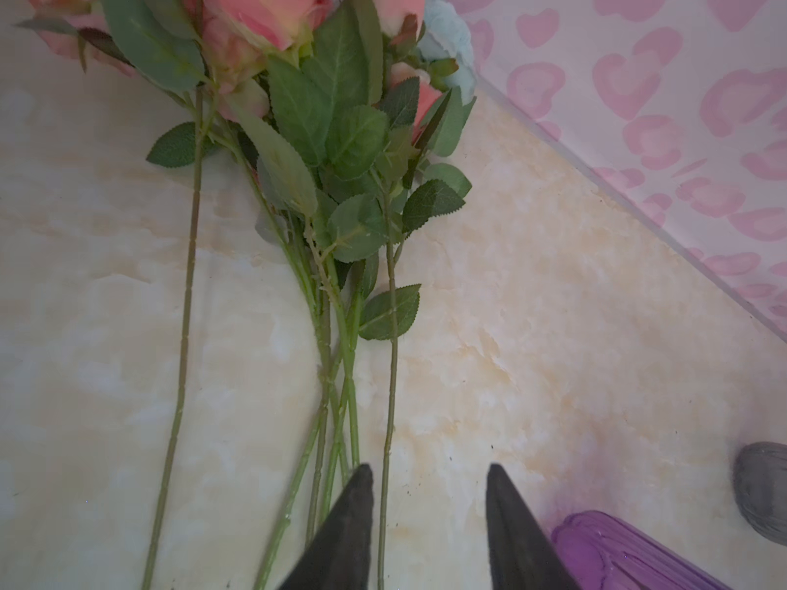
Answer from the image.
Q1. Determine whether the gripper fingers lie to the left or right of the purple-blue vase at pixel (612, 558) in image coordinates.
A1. left

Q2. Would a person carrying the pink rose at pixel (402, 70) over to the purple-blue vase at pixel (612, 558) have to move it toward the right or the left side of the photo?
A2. right

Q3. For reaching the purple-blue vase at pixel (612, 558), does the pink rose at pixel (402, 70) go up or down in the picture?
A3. down

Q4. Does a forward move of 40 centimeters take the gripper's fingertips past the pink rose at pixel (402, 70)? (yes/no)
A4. yes

